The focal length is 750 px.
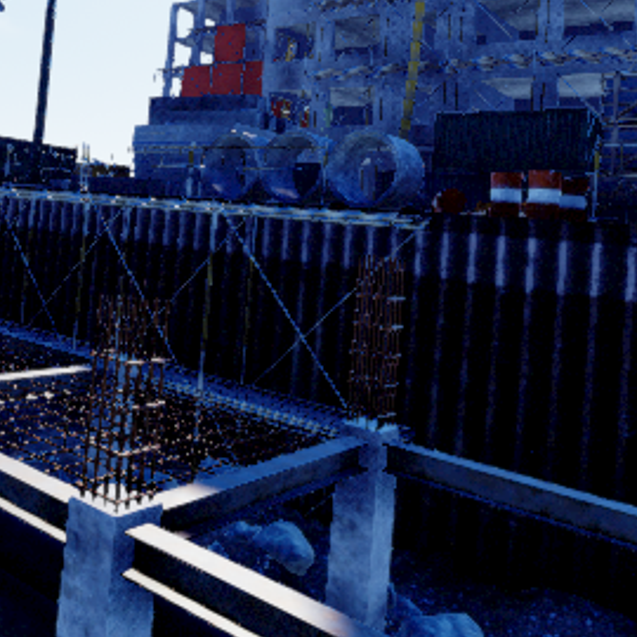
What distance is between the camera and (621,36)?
34045mm

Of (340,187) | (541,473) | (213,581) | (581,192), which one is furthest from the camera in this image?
(340,187)

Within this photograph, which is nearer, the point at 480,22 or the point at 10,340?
the point at 10,340

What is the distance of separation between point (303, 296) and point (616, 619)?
24.1ft

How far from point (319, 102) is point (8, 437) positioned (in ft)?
97.8

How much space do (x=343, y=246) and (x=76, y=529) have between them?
403 inches

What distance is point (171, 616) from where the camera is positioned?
9776mm

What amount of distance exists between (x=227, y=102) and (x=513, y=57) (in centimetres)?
1875

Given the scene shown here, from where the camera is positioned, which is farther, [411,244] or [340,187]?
[340,187]

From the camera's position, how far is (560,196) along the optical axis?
52.9ft

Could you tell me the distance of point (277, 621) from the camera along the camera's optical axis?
20.5 feet

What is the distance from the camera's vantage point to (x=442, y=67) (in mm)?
38964

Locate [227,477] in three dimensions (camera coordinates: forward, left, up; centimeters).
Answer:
(868, 106, -168)

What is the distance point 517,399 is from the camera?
14689mm

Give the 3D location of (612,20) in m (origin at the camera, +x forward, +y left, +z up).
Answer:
(42.86, -15.39, 16.33)

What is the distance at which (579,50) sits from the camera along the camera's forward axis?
3490 cm

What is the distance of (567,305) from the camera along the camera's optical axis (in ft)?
46.6

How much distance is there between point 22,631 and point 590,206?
11.5 m

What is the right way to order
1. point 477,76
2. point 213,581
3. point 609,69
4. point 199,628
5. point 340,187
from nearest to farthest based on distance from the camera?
point 213,581
point 199,628
point 340,187
point 609,69
point 477,76

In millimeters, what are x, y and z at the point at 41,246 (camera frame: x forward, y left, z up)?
(21038, 8107, 2067)

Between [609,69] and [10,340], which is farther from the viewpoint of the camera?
[609,69]

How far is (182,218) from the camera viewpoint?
59.8 feet

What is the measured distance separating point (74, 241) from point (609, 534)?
14.9 metres
